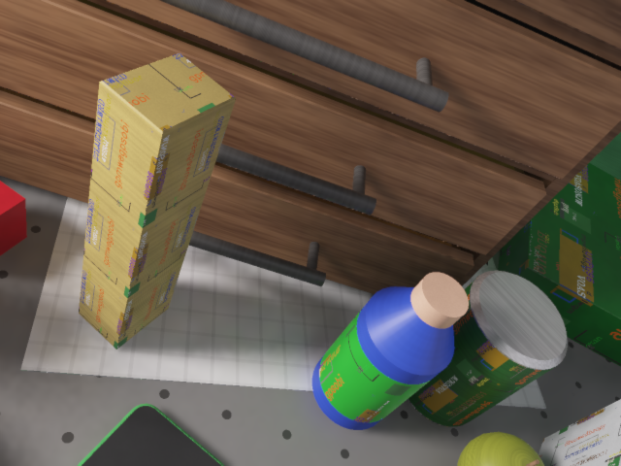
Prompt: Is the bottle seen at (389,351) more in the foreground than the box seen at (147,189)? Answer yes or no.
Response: no

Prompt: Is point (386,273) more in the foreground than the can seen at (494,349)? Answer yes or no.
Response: no

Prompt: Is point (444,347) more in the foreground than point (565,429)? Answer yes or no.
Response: yes

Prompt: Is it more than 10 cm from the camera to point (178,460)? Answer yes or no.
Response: yes

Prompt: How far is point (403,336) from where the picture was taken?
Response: Point (403,336) lies at roughly 31.2 cm from the camera.

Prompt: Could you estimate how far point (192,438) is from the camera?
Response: The estimated depth of point (192,438) from the camera is 33.4 cm.

